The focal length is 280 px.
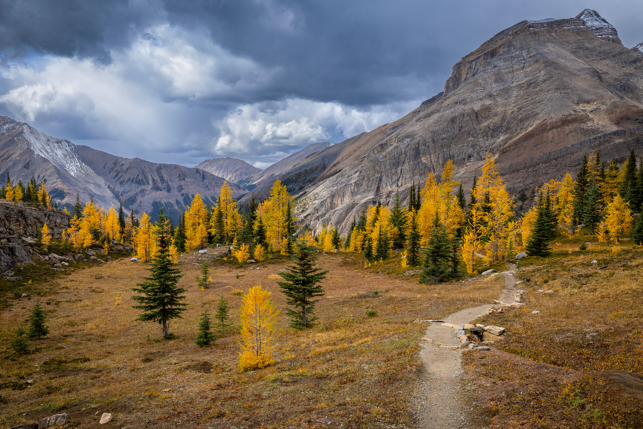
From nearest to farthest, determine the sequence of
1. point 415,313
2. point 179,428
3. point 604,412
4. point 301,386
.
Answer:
1. point 604,412
2. point 179,428
3. point 301,386
4. point 415,313

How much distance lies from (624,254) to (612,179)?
48103 millimetres

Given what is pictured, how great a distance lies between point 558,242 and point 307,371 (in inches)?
2217

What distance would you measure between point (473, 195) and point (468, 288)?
2401 centimetres

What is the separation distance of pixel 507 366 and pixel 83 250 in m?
86.8

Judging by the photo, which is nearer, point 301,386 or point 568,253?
point 301,386

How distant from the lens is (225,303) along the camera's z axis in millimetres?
28953

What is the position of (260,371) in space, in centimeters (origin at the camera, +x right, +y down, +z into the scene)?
(-369, 943, 1662)

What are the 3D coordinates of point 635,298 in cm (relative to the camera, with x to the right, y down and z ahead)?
(2180, 583, 1919)

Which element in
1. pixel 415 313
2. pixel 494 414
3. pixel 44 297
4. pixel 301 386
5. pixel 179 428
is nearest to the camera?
pixel 494 414

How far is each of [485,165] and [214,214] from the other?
6425 cm

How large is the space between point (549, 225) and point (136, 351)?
64514 millimetres

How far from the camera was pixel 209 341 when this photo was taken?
24.4m

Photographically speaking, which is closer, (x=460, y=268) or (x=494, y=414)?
(x=494, y=414)

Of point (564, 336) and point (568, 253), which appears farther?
point (568, 253)

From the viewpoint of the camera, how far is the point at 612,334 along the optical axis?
13.7 meters

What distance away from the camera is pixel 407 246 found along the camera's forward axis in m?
54.9

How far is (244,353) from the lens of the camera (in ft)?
56.6

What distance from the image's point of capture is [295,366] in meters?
16.5

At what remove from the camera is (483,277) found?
37.0m

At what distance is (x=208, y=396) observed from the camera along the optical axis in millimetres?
13609

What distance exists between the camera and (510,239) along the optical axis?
42.9m

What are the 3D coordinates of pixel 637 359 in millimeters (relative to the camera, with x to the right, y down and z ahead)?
(12344, 5654, 10789)
